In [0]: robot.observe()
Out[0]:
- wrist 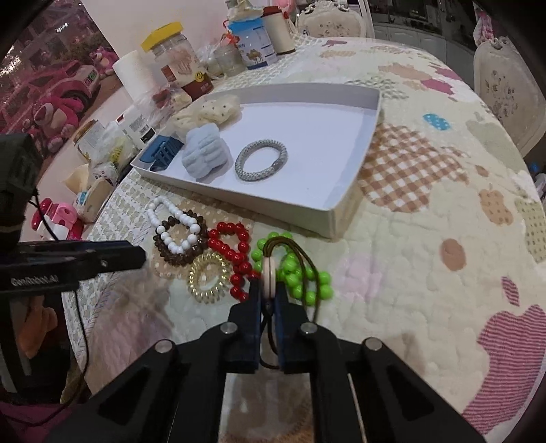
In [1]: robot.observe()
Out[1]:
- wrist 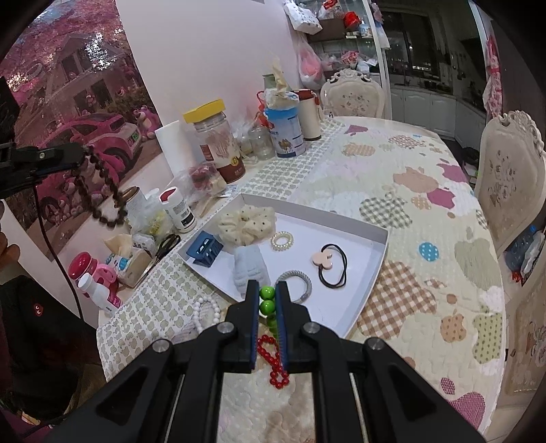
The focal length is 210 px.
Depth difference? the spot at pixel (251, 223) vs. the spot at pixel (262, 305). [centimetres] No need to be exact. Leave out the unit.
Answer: 26
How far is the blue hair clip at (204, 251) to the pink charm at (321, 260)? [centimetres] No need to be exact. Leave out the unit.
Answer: 22
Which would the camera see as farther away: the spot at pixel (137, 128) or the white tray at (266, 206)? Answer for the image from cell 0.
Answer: spot at pixel (137, 128)
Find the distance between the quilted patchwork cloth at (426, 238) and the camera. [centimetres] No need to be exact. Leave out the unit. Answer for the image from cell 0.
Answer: 12
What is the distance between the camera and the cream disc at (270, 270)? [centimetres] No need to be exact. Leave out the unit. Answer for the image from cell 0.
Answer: 12
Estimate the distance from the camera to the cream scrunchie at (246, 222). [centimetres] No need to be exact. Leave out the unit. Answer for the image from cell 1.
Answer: 39
